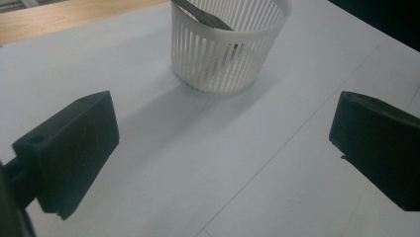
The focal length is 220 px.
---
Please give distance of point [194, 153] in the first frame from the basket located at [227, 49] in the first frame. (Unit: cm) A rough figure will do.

11

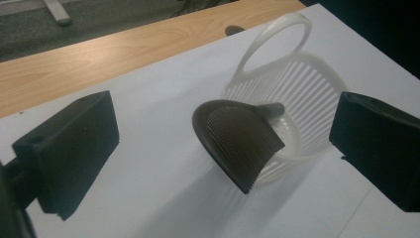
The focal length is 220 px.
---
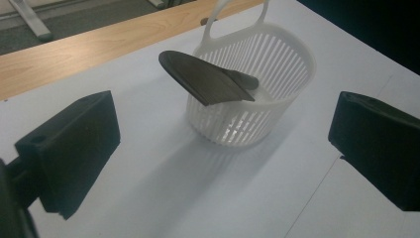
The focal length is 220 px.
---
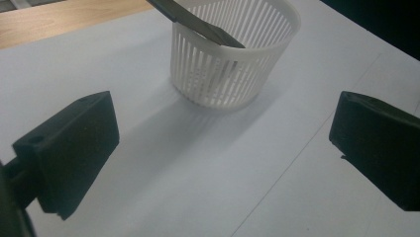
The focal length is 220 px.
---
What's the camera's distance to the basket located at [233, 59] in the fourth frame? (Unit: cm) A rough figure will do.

18

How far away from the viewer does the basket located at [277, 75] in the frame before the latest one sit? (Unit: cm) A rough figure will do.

28

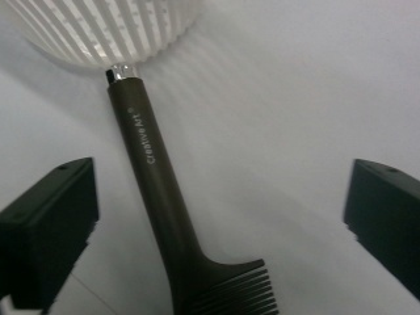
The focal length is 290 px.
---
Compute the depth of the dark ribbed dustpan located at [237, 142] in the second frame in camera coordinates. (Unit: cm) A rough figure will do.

12

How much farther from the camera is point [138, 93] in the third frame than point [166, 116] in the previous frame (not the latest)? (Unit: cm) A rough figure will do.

4

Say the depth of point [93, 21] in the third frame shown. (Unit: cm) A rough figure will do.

126

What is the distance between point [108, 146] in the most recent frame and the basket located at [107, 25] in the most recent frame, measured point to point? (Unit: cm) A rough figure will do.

6

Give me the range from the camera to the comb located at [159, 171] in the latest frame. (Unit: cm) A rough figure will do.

13

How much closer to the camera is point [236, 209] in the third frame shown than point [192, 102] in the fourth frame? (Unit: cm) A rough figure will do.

3

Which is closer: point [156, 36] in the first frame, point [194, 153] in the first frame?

point [194, 153] in the first frame

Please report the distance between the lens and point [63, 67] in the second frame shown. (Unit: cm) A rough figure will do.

28

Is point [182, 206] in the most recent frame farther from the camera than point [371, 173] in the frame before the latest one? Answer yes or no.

Yes.

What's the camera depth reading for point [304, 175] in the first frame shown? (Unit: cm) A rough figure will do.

23

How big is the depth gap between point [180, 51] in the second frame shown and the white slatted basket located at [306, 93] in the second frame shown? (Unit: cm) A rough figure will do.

10

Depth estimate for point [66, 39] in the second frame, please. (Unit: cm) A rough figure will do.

106

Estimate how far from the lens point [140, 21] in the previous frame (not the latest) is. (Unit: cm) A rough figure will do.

31

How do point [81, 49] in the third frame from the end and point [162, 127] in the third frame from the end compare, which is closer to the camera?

point [162, 127] in the third frame from the end

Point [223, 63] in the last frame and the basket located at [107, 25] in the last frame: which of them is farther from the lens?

point [223, 63] in the last frame

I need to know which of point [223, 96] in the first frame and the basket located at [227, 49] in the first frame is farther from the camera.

point [223, 96] in the first frame

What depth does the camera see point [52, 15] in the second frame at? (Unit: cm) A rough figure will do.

111

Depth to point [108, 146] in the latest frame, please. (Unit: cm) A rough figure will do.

15

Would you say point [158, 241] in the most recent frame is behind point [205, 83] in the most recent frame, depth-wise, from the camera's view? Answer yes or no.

No.

